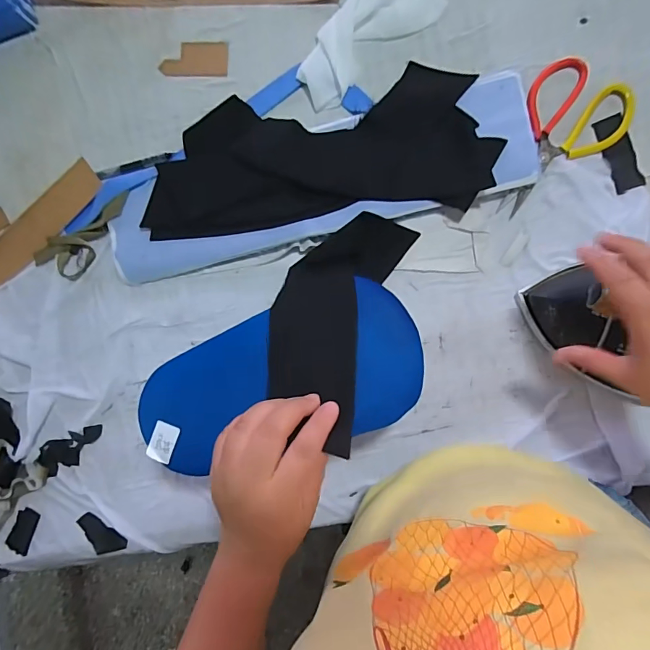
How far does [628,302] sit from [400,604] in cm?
27.2

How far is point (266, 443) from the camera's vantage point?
0.862 feet

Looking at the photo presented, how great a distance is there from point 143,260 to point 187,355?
0.179m

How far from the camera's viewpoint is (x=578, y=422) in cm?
46.8

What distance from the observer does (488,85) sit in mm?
489

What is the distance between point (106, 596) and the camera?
1.354 metres

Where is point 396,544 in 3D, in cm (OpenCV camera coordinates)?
(5.2, 16.2, 29.2)

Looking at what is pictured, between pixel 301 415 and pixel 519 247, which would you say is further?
pixel 519 247

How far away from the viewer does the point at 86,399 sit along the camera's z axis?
1.707 ft

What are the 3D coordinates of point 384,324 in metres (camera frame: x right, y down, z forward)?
(0.054, 0.002, 0.383)

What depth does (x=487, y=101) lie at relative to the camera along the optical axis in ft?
1.599

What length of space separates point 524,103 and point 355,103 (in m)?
0.185

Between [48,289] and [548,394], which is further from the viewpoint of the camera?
[48,289]

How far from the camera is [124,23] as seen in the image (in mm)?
543

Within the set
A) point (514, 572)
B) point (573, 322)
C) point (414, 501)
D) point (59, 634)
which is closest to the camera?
point (514, 572)

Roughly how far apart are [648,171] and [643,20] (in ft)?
0.551

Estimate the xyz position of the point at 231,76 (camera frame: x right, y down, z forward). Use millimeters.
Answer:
(-114, -299, 530)

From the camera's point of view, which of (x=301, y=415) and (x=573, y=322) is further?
(x=573, y=322)

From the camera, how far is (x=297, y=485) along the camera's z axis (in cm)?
26.2

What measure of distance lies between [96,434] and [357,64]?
1.814 ft

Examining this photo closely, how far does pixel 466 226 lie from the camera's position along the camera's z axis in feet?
1.619

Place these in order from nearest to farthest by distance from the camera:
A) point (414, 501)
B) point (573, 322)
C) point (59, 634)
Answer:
1. point (414, 501)
2. point (573, 322)
3. point (59, 634)

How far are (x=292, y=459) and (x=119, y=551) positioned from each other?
0.402 m
